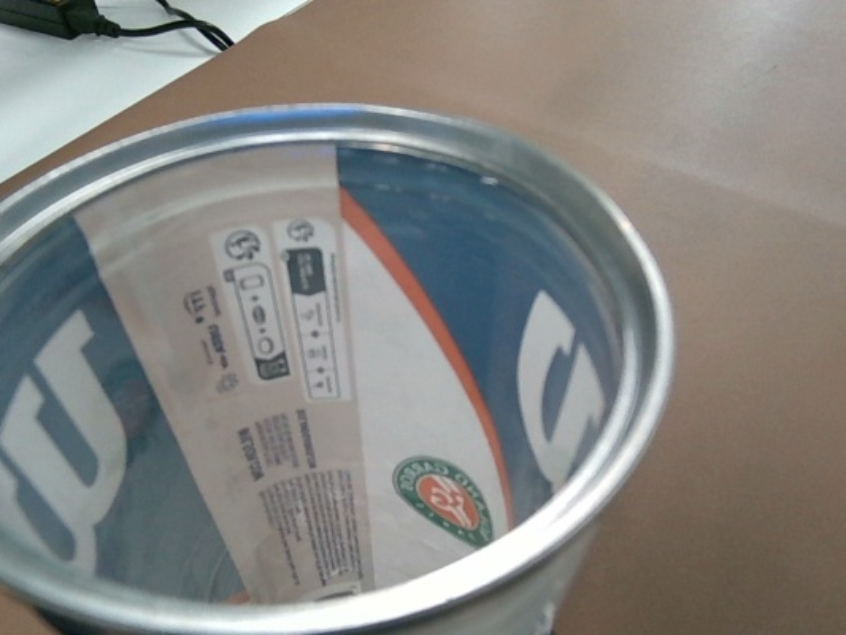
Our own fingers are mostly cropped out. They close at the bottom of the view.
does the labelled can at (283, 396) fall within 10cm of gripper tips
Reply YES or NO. YES.
